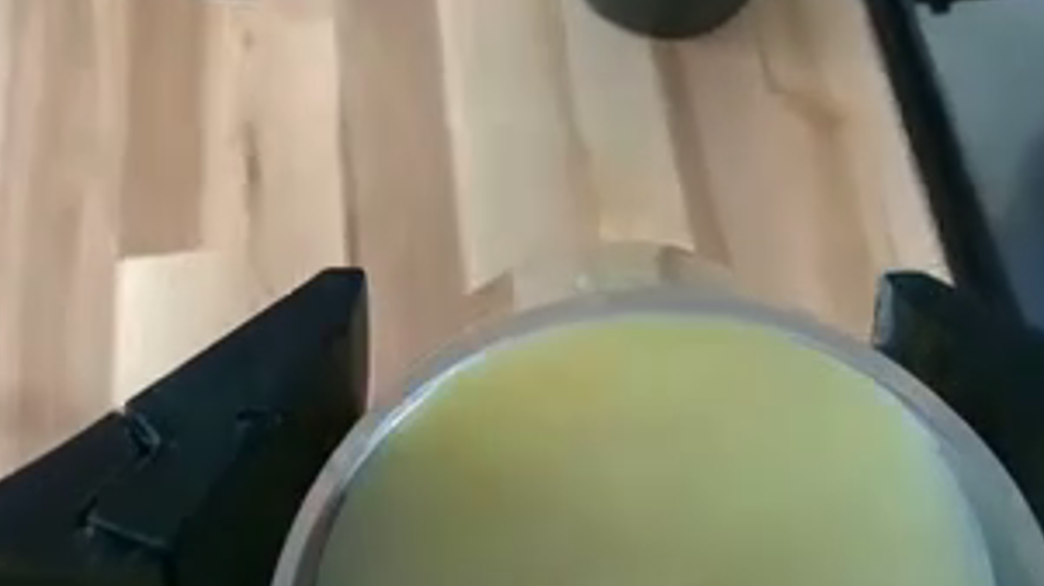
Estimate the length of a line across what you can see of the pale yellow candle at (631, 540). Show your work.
True size ≈ 4.1 cm
Edges: (327, 540), (979, 540)
Apparent size = 979 - 327 = 652 px
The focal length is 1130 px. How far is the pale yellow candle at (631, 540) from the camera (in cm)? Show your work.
Depth = focal length · true size / apparent size = 1130 · 4.1 / 652 = 7.1 cm
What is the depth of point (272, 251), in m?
0.438
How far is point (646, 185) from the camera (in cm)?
45.1
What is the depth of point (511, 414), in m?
0.070
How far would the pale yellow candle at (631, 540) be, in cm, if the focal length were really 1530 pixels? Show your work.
Depth = focal length · true size / apparent size = 1530 · 4.1 / 652 = 9.6 cm
